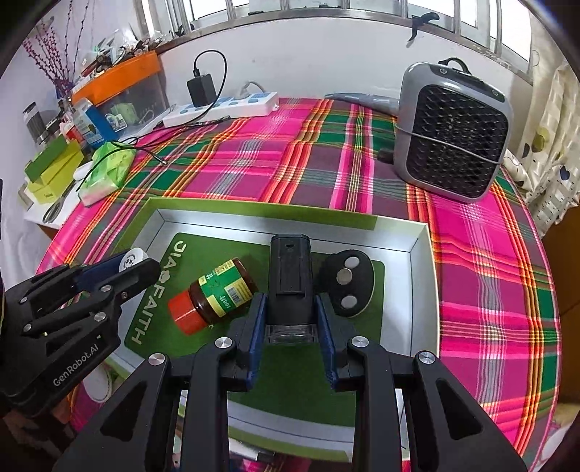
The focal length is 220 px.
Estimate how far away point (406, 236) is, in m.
0.146
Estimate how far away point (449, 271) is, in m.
0.146
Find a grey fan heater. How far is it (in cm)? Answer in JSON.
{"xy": [454, 123], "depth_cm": 13.0}
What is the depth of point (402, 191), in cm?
20.2
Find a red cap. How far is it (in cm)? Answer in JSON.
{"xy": [186, 317], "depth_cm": 12.2}
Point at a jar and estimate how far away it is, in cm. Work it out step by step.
Location: (218, 292)
Opposite edges: (198, 278), (224, 317)
Apparent size = √((224 − 198)² + (317 − 278)²) = 47 px
Real size ≈ 2.9 cm
Distance = focal length × real size ÷ apparent size = 220 × 2.9 ÷ 47 = 13.6 cm
